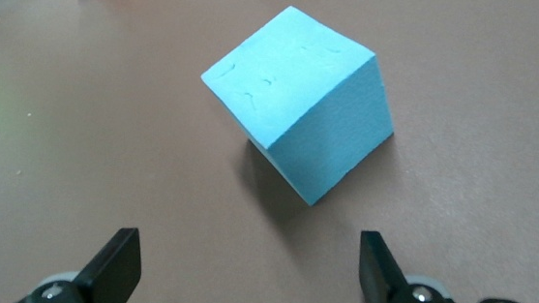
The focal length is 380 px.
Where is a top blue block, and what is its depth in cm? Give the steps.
Pixel: (270, 80)
Edge pixels: (232, 113), (329, 29)
Apparent size = √((329 - 232)² + (113 - 29)²) = 128 px
Physical size ≈ 5.8 cm
Distance = focal length × physical size / apparent size = 380 × 5.8 / 128 = 17.2 cm
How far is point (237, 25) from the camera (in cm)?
30.5
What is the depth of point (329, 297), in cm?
15.9
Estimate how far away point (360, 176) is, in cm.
18.7
